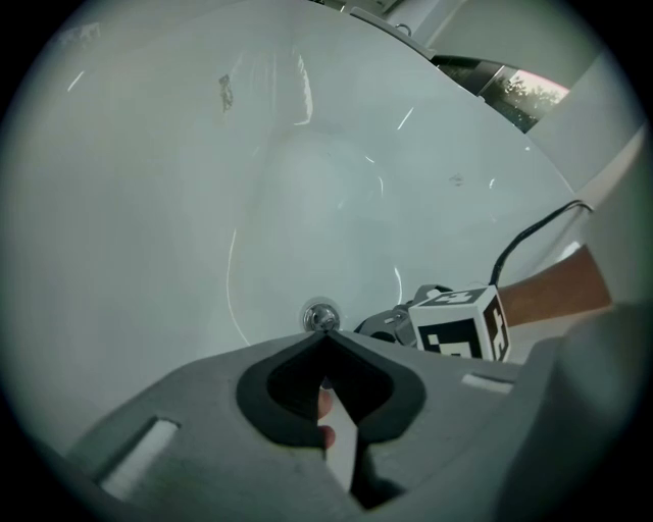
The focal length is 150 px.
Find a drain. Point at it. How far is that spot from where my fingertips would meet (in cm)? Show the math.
Where the fingertips would meet: pixel (337, 331), depth ≈ 11.0 cm
Drain: pixel (320, 316), depth ≈ 27.9 cm
Ahead = object depth - fingertip depth = 27.9 - 11.0 = 16.9 cm
Right of the fingertips ≈ -1.9 cm
Down from the fingertips ≈ 5.2 cm
Distance = √(ahead² + right² + down²) = √(16.9² + (-1.9)² + 5.2²) = 17.8 cm
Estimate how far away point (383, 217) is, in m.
0.408
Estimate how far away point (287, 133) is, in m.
0.412
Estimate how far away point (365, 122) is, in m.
0.462
